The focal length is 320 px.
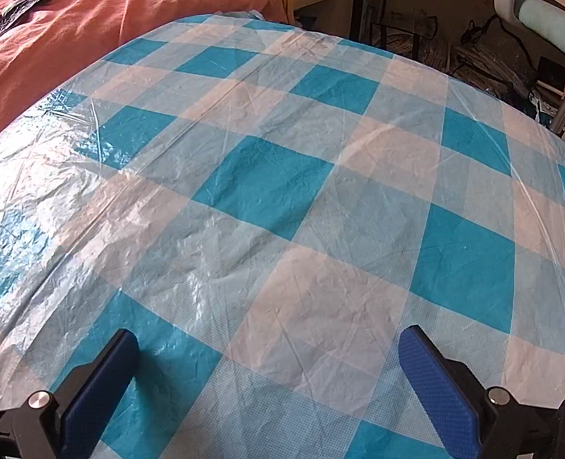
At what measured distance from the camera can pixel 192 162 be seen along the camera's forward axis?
0.165m

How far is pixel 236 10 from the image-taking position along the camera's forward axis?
0.397 metres

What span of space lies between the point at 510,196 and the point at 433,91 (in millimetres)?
114

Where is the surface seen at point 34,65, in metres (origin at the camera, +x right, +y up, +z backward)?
(-0.269, 0.186, -0.230)

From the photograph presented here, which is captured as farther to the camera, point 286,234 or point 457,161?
point 457,161

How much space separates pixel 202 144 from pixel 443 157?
14.6 centimetres

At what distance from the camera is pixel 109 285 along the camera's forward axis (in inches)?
4.73

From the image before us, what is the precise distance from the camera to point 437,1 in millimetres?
966

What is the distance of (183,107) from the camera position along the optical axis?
7.81 inches

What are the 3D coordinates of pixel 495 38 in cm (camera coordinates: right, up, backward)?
(85.4, 77.1, -87.0)

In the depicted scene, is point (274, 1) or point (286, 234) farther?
point (274, 1)

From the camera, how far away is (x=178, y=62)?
0.804 feet

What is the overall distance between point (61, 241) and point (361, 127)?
185 millimetres

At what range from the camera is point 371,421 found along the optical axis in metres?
0.092

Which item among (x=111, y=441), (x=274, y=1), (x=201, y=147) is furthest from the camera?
(x=274, y=1)

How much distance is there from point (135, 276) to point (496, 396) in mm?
138

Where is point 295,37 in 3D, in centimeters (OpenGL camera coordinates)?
(1.5, 19.0, -27.0)

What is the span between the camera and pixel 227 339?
0.110 meters

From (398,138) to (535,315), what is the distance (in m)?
0.130

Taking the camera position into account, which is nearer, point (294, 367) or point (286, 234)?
point (294, 367)

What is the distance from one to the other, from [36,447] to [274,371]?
0.081 metres

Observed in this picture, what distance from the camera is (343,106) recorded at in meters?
0.201

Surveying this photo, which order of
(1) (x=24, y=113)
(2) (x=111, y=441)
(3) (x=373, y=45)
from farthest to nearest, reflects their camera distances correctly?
(3) (x=373, y=45) > (1) (x=24, y=113) > (2) (x=111, y=441)
